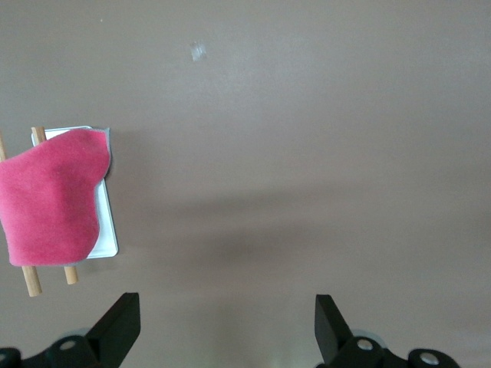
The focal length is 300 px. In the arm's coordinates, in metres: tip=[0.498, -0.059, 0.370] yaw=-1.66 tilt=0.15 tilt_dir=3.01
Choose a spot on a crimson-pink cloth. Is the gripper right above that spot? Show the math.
Crimson-pink cloth: at (47, 202)
Going straight down, the gripper lands at: (243, 174)
Gap right in the picture ≈ -0.274 m
Gap up in the picture ≈ -0.011 m
Picture right, in the arm's axes = (cos(yaw), sin(yaw)) = (cos(-1.66), sin(-1.66)) = (-0.089, -0.996)
Picture up, in the arm's axes = (-sin(yaw), cos(yaw)) = (0.996, -0.089)
Move = gap right × picture right + gap up × picture up = -0.274 × (-0.089, -0.996) + (-0.011) × (0.996, -0.089) = (0.013, 0.274) m
Goal = tip + move = (0.498, -0.059) + (0.013, 0.274) = (0.511, 0.215) m
Distance to move = √(0.013² + 0.274²) = 0.274 m
Lined up (within 0.02 m)? 0.274 ≥ 0.02, so no
